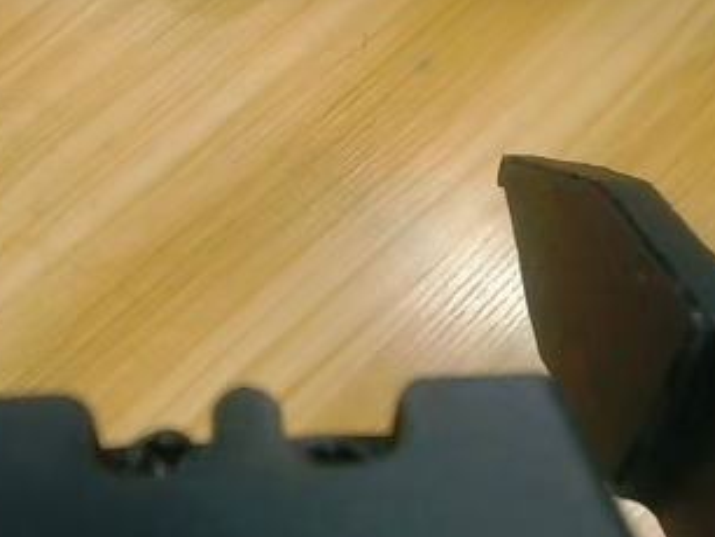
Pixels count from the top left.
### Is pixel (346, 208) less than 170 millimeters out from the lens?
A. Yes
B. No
B

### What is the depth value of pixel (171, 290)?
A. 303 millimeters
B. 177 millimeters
A

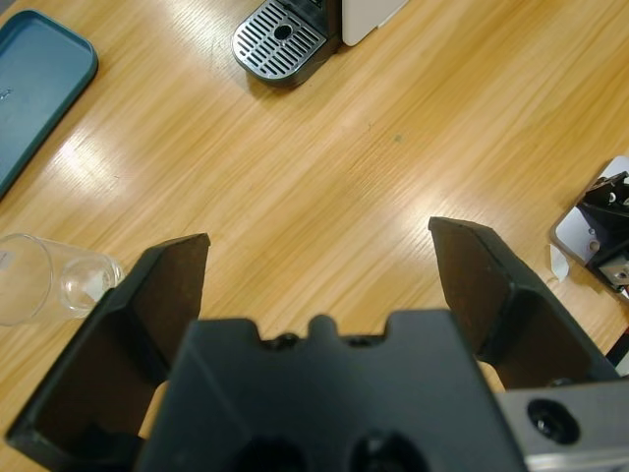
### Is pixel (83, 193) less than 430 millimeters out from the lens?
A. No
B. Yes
B

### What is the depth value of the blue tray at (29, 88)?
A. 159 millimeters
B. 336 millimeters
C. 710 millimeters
B

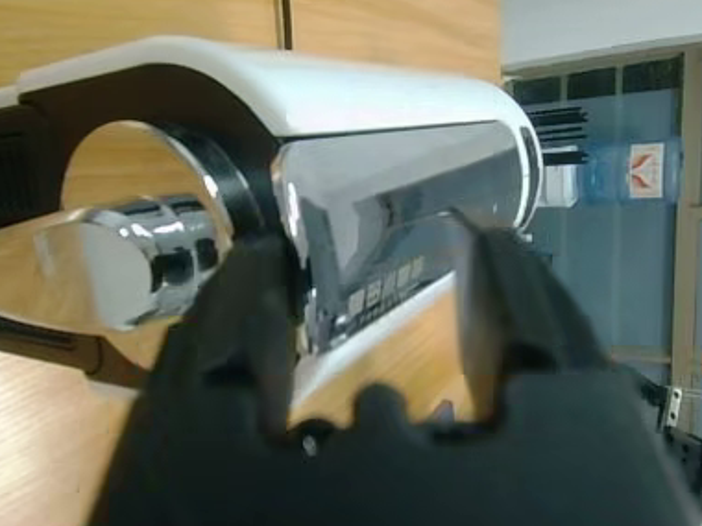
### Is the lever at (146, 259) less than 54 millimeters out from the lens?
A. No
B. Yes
A

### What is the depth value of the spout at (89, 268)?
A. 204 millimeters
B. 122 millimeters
B

